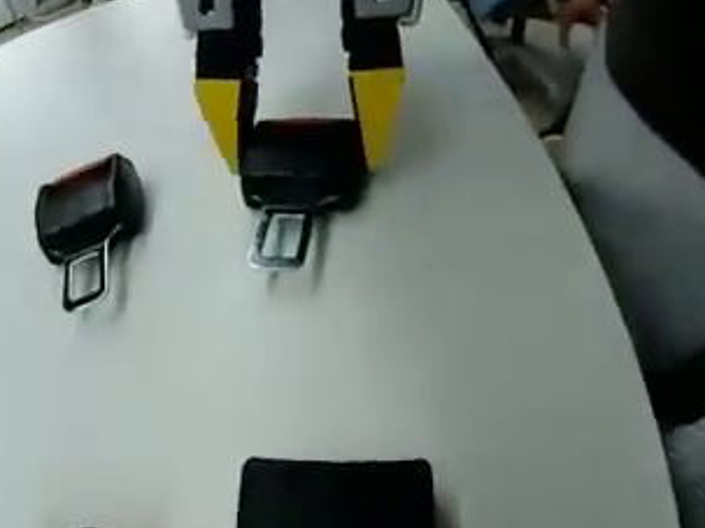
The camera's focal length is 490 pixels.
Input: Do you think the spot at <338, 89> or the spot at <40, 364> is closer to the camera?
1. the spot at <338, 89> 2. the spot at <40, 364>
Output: 2
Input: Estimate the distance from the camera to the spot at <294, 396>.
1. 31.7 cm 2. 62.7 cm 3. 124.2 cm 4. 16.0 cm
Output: 4
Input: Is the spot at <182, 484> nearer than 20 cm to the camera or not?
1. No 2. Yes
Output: 2
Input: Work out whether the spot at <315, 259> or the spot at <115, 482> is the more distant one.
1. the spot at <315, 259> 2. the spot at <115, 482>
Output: 1
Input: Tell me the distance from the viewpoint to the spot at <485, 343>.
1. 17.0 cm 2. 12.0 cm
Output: 1
